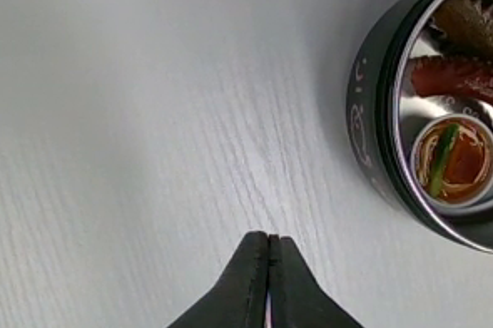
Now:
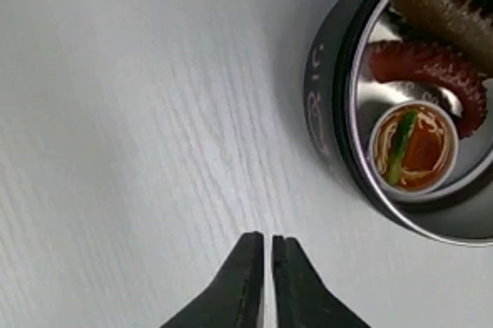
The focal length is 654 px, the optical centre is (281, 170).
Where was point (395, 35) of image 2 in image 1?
[436, 51]
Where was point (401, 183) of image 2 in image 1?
[443, 195]
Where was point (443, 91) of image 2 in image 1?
[484, 105]
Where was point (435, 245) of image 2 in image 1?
[478, 255]
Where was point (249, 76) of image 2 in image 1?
[294, 90]
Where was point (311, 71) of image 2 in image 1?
[354, 84]
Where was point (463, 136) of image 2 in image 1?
out of view
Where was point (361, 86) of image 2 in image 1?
[403, 100]
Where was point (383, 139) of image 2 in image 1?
[424, 152]
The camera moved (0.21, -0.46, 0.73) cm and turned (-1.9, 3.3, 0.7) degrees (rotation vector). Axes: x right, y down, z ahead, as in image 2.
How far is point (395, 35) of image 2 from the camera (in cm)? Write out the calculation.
Match in image 1: (436, 51)
Lens distortion: small
Corrected for the turn = (436, 51) rotated by (1.9, -3.3, -0.7) degrees = (396, 28)
Disparity in y = 28 − 35 = -7 px, too small to triangulate
Estimated depth ≈ 29.8 cm
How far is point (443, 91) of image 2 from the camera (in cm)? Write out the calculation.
Match in image 1: (484, 105)
Lens distortion: small
Corrected for the turn = (484, 105) rotated by (1.9, -3.3, -0.7) degrees = (443, 82)
Disparity in y = 82 − 91 = -9 px, too small to triangulate
Estimated depth ≈ 29.1 cm
